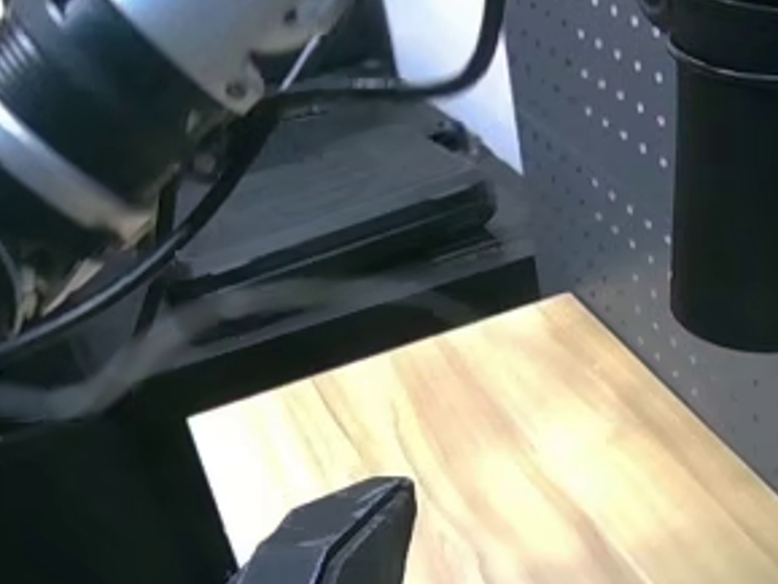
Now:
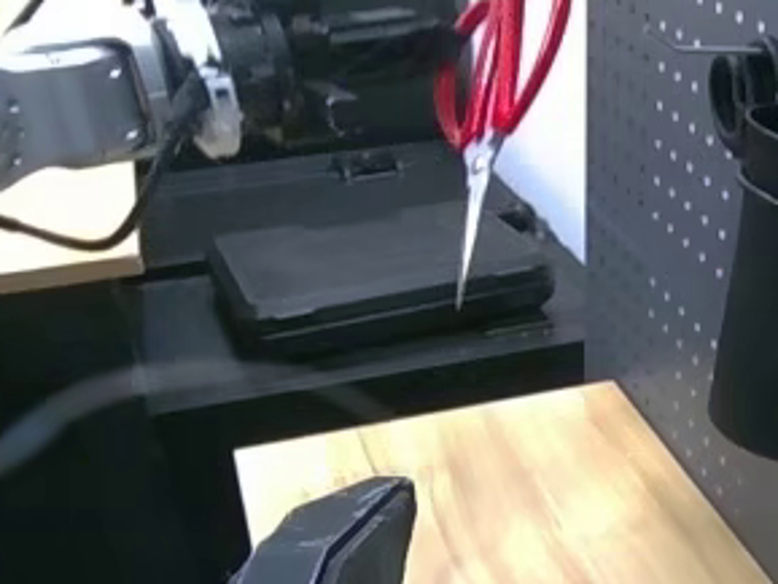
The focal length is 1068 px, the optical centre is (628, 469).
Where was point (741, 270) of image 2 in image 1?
[686, 156]
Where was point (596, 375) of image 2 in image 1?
[551, 289]
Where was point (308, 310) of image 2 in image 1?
[244, 262]
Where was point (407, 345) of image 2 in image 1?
[353, 284]
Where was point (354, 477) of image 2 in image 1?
[315, 429]
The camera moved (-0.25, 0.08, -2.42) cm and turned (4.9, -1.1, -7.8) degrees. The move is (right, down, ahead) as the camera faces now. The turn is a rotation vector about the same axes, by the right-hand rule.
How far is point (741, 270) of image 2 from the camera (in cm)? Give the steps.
Match in image 1: (686, 156)
Lens distortion: small
Without the rotation = (686, 156) rotated by (-4.9, 1.1, 7.8) degrees = (740, 264)
Disparity in y = 264 − 270 = -6 px, too small to triangulate
Depth ≈ 38.3 cm
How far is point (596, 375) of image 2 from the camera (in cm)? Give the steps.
Match in image 1: (551, 289)
Lens distortion: small
Without the rotation = (551, 289) rotated by (-4.9, 1.1, 7.8) degrees = (591, 374)
Disparity in x = 591 − 596 = -5 px, too small to triangulate
Depth ≈ 88.2 cm
